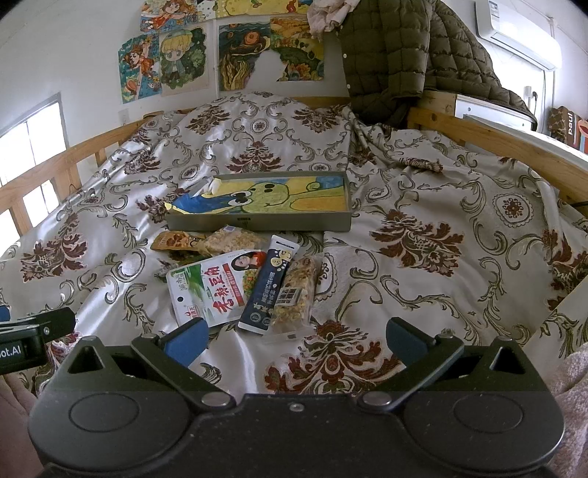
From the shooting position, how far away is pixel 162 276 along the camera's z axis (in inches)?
14.98

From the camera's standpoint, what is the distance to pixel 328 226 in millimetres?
463

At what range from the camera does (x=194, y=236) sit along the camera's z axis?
47.9 cm

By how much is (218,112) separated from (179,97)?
504 millimetres

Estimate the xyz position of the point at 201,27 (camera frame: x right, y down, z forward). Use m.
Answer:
(-0.479, -1.131, 0.963)

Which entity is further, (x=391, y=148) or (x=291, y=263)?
(x=391, y=148)

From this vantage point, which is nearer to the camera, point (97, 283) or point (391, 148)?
point (97, 283)

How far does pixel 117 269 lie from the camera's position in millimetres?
340

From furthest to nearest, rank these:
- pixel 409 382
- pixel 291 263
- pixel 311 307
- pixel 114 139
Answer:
pixel 114 139
pixel 291 263
pixel 311 307
pixel 409 382

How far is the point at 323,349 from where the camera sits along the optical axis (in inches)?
10.71

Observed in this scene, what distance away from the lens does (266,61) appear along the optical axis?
1.12 meters

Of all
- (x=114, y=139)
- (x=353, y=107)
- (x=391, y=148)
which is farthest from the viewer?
(x=353, y=107)

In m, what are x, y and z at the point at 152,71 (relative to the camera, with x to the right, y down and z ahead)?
(-0.757, -0.950, 1.054)

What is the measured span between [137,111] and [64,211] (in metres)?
1.04

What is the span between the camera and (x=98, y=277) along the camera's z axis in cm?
34.1

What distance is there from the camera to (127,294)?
334 millimetres

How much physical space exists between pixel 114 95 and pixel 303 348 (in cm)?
161.9

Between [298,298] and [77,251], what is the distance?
41.0cm

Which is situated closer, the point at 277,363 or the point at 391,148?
the point at 277,363

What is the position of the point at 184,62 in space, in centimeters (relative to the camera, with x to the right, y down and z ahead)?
(-57.1, -97.1, 105.9)

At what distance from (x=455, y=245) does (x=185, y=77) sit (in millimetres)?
1404

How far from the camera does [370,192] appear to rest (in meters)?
0.59

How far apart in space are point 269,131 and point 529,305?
86.6 cm
